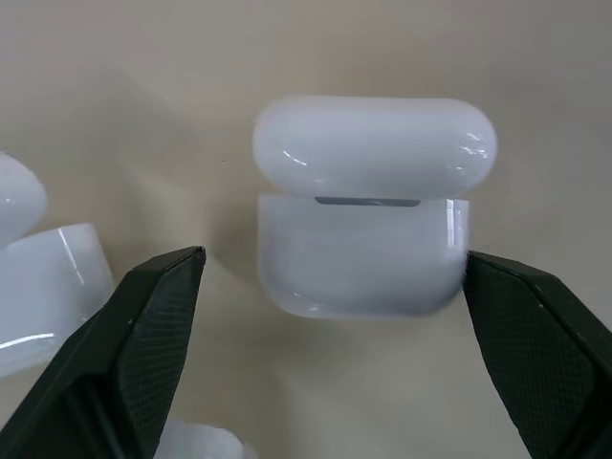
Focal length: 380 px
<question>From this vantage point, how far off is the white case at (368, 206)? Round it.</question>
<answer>8 cm.</answer>
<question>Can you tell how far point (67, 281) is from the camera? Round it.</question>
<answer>9 cm.</answer>
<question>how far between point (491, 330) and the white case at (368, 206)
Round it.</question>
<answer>4 cm.</answer>
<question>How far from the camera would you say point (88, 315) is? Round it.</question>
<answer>9 cm.</answer>
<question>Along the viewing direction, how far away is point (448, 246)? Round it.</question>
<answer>8 cm.</answer>
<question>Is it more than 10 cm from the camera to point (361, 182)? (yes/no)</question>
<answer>No.</answer>
